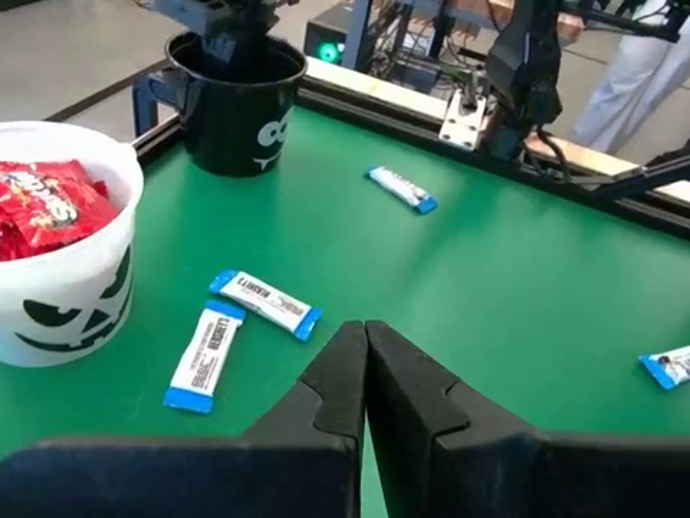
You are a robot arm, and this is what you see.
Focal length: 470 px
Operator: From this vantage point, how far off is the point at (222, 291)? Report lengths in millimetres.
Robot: 384 millimetres.
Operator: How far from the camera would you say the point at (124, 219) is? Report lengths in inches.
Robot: 10.7 inches.
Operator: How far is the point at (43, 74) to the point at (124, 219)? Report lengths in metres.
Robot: 2.650 metres.
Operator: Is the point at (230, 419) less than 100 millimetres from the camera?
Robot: No.
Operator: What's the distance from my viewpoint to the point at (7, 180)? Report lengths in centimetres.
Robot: 28.2 centimetres.
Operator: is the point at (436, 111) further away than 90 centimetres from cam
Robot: No.
